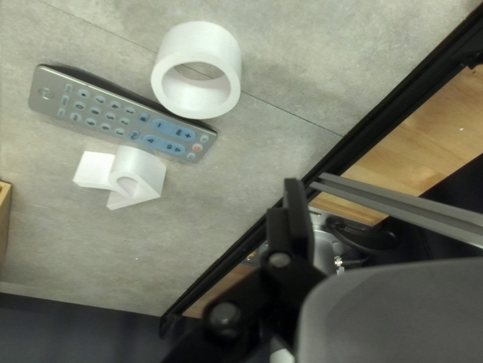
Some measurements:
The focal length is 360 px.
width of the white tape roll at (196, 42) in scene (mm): 62
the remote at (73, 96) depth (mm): 289
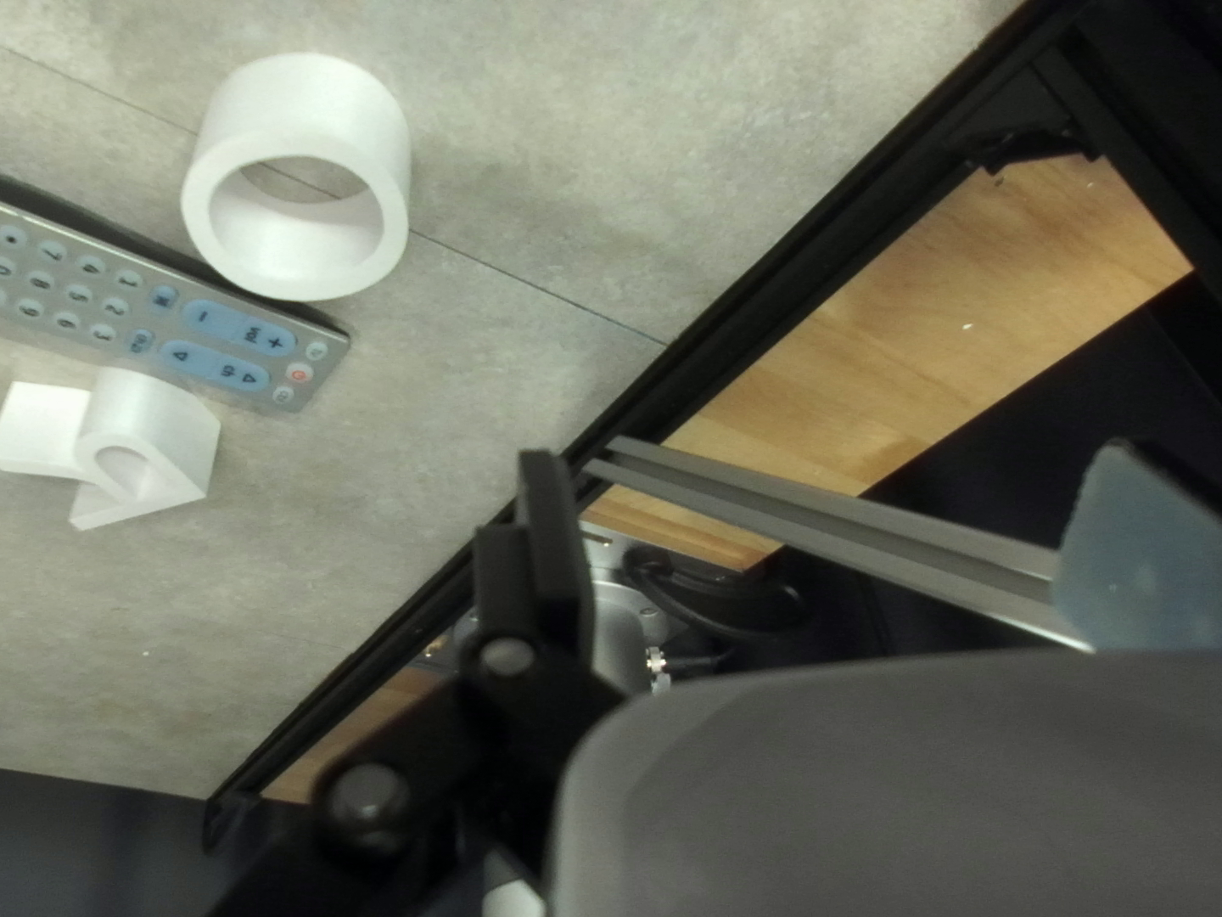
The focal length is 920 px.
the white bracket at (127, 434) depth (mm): 345
